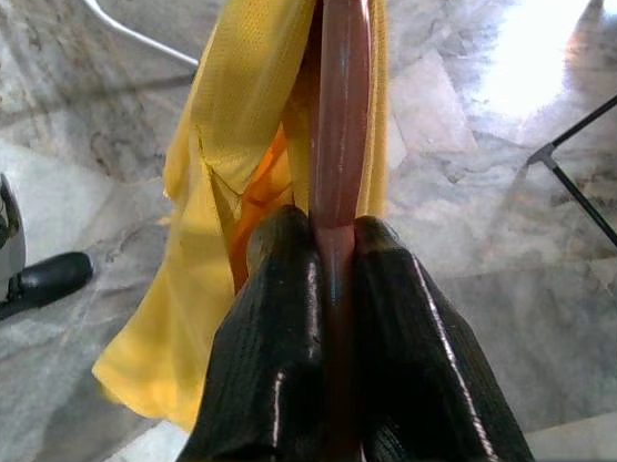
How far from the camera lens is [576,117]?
1.226m

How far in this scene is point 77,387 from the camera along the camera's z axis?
2.150 ft

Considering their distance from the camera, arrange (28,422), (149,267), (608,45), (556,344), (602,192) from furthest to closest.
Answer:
1. (608,45)
2. (602,192)
3. (556,344)
4. (149,267)
5. (28,422)

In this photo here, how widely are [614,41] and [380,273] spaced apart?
1.777 meters

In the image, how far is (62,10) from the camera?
927 mm

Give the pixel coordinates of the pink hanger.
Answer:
[342,95]

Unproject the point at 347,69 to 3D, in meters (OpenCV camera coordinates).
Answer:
(0.007, -0.028, 0.075)

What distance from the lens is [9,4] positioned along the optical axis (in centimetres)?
89.9

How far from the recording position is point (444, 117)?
1.087m

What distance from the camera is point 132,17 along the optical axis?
3.158 ft

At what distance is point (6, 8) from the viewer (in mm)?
894

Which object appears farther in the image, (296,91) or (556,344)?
(556,344)

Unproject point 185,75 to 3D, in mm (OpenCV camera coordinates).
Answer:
(-262, -332, 939)

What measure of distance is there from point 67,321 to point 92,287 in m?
0.065

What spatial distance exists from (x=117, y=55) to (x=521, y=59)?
1.067m

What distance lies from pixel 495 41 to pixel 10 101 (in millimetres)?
1214

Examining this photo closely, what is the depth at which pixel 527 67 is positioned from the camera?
126.1 cm

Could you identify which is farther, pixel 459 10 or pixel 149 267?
pixel 459 10
